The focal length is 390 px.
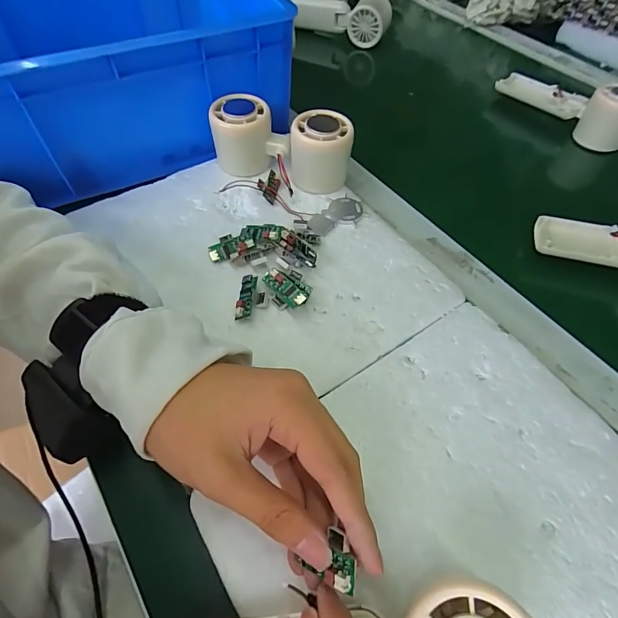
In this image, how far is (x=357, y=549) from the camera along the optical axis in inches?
6.86

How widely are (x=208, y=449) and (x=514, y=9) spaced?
0.780 m

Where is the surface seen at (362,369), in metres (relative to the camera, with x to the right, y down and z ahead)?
(0.038, 0.043, 0.275)

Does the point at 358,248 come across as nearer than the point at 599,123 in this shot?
Yes

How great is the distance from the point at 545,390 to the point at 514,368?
0.076 ft

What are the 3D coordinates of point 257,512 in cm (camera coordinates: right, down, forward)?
(-2.4, 9.5, 18.0)

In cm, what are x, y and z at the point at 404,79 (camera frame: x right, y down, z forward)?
(14.7, -35.5, 59.5)

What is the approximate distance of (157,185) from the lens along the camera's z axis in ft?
1.237

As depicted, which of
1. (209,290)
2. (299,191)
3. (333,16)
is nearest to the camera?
(209,290)

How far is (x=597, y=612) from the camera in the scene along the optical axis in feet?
0.658

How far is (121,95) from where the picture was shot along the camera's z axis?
32.7 centimetres

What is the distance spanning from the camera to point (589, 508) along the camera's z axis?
0.226 meters

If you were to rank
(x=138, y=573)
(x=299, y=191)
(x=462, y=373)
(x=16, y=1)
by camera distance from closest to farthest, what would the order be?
(x=138, y=573)
(x=462, y=373)
(x=299, y=191)
(x=16, y=1)

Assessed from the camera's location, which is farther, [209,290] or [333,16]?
[333,16]

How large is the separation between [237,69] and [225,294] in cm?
21.9

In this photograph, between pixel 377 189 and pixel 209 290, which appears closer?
pixel 209 290

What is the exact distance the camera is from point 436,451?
0.244m

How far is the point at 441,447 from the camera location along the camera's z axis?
24.6 centimetres

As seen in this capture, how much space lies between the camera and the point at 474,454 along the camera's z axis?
0.242 m

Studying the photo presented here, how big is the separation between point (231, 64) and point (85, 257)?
0.234 meters

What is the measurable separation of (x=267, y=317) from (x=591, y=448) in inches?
9.13

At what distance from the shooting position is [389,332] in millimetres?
291

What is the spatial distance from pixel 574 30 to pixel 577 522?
2.287 feet
